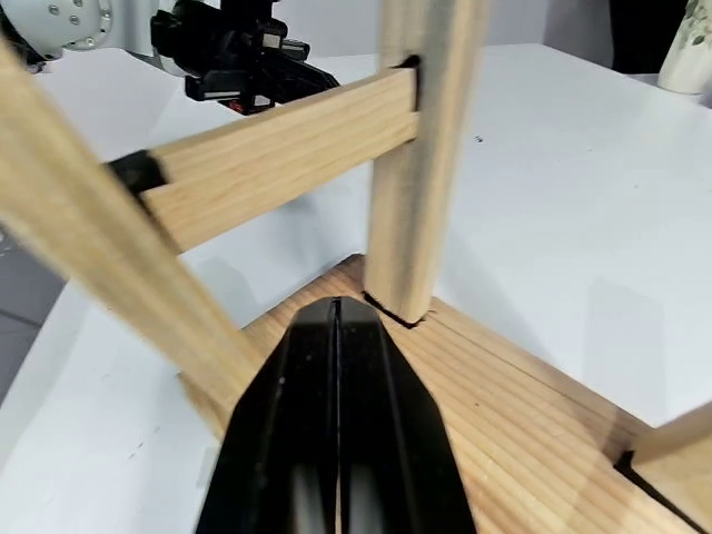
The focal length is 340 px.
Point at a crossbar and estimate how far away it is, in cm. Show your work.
Location: (279, 151)
Endpoints: (268, 112), (306, 192)
Apparent span = sqrt((306 - 268)^2 + (192 - 112)^2) = 89 px
Actual span ≈ 2.7 cm
Depth = focal length * actual span / apparent span = 340 * 2.7 / 89 = 10.3 cm
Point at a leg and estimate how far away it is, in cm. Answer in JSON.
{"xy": [422, 168], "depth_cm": 14.2}
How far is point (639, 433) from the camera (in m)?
0.149
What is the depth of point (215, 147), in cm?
9.4
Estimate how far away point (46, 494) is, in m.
0.154
